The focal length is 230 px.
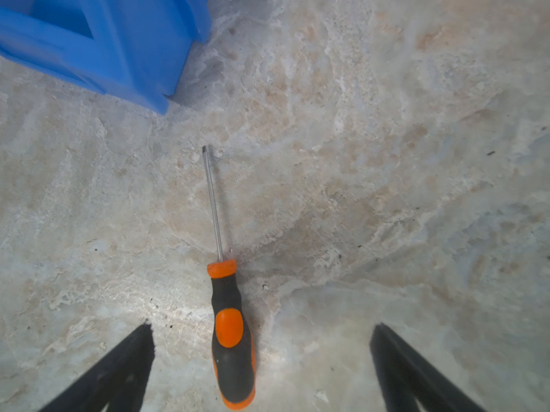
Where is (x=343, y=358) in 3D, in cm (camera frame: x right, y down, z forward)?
(4.4, 9.2, 15.1)

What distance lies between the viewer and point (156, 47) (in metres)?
0.125

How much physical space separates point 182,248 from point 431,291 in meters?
0.165

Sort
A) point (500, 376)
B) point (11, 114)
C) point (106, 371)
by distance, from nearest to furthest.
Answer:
1. point (106, 371)
2. point (500, 376)
3. point (11, 114)

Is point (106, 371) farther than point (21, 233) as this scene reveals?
No

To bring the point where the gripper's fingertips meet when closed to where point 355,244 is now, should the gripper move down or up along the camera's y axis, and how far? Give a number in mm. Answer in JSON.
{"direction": "up", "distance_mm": 26}

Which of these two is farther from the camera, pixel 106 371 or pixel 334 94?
pixel 334 94

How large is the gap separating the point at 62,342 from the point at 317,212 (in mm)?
198

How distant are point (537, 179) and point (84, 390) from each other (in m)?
0.243

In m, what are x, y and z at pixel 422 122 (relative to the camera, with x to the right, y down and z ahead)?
(0.097, -0.052, 0.154)

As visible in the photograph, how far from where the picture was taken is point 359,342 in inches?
5.95

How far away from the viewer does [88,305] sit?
159 millimetres

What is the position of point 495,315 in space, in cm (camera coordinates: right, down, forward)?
(13.7, 6.4, 14.9)

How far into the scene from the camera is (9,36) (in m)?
0.112

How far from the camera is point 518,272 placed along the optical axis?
0.149 metres

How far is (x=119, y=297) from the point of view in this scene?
0.520ft

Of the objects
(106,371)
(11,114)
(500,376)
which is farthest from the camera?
(11,114)

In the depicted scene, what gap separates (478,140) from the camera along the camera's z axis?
0.153m

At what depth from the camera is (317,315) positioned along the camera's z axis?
153 mm

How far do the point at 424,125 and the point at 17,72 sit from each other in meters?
0.299

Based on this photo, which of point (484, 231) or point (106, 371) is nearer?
point (106, 371)

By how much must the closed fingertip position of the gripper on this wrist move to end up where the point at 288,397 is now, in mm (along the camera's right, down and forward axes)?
(12, 67, 57)

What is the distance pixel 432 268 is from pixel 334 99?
0.399ft

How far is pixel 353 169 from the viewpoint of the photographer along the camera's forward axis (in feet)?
0.509

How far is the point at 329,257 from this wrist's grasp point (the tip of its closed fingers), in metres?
0.073

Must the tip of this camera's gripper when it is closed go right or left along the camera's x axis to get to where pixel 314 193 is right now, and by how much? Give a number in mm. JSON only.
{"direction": "right", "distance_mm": 30}

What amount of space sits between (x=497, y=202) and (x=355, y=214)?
89 millimetres
